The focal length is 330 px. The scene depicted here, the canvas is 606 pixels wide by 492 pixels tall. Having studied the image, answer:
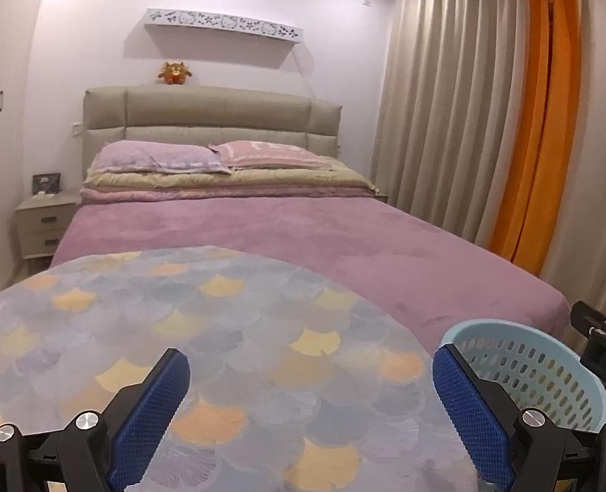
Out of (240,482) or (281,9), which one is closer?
(240,482)

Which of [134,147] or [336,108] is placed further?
[336,108]

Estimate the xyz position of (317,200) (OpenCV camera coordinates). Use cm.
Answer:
(7.8, -25.3, 182.3)

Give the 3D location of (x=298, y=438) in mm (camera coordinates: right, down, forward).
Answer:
(-4, 149, 226)

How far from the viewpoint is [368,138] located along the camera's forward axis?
2.832 m

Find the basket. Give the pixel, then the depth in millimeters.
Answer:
[533, 363], 414 millimeters

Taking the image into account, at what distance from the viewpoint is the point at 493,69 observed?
5.603 ft

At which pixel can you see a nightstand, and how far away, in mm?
[42, 223], 1579 mm

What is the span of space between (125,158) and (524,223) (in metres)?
2.208

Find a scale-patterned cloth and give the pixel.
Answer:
(183, 336)

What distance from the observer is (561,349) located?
14.91 inches

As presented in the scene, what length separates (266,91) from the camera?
2309 mm

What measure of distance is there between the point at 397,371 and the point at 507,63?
7.040 feet

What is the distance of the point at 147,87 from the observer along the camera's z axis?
5.964 ft

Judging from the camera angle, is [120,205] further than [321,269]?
Yes

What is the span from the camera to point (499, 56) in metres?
1.583

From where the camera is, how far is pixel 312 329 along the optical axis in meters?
0.362

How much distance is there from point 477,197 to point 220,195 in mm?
1564

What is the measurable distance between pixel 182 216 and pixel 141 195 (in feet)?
1.050

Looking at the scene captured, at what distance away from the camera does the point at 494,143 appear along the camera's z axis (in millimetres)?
1754
